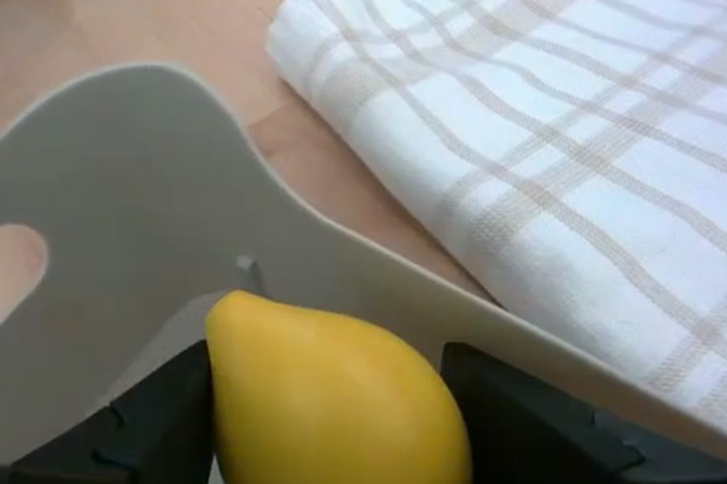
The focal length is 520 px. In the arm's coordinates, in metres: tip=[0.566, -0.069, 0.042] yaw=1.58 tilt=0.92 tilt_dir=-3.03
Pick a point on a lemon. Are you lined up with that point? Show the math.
Lemon: at (336, 427)
Where the gripper would land, going straight down: (341, 370)
Gap right in the picture ≈ 0.000 m
Gap up in the picture ≈ -0.020 m
Picture right, in the arm's axes = (cos(yaw), sin(yaw)) = (cos(1.58), sin(1.58)) = (-0.009, 1.000)
Picture up, in the arm's axes = (-sin(yaw), cos(yaw)) = (-1.000, -0.009)
Move = gap right × picture right + gap up × picture up = 0.000 × (-0.009, 1.000) + (-0.020) × (-1.000, -0.009) = (0.020, 0.000) m
Goal = tip + move = (0.566, -0.069) + (0.020, 0.000) = (0.586, -0.069) m
Distance to move = √(0.020² + 0.000²) = 0.02000 m
Lined up (within 0.02 m)? 0.02000 ≥ 0.02, so no
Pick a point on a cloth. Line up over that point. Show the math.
Cloth: at (578, 164)
Where the gripper would land, going straight down: (341, 370)
Gap right in the picture ≈ 0.068 m
Gap up in the picture ≈ 0.059 m
Picture right, in the arm's axes = (cos(yaw), sin(yaw)) = (cos(1.58), sin(1.58)) = (-0.009, 1.000)
Picture up, in the arm's axes = (-sin(yaw), cos(yaw)) = (-1.000, -0.009)
Move = gap right × picture right + gap up × picture up = 0.068 × (-0.009, 1.000) + 0.059 × (-1.000, -0.009) = (-0.060, 0.067) m
Goal = tip + move = (0.566, -0.069) + (-0.060, 0.067) = (0.506, -0.002) m
Distance to move = √((-0.060)² + 0.067²) = 0.090 m
Lined up before the move (within 0.02 m)? 0.090 ≥ 0.02, so no
